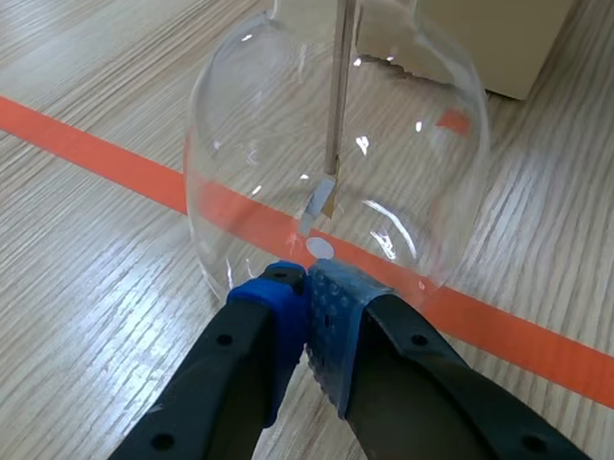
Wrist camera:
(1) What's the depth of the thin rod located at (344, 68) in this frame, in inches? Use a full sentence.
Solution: From the viewpoint of this photo, the thin rod located at (344, 68) is 4.8 inches away.
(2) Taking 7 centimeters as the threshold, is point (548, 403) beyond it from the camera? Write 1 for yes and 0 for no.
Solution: 1
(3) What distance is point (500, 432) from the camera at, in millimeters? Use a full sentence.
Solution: Measured from the camera, point (500, 432) is 79 millimeters away.
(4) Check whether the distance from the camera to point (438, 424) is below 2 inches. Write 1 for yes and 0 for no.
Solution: 0
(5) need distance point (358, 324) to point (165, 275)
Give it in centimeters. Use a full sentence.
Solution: Going straight from point (358, 324) to point (165, 275) covers 10.4 centimeters.
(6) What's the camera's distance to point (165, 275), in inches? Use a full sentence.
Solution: The range from the camera to point (165, 275) is 7.8 inches.
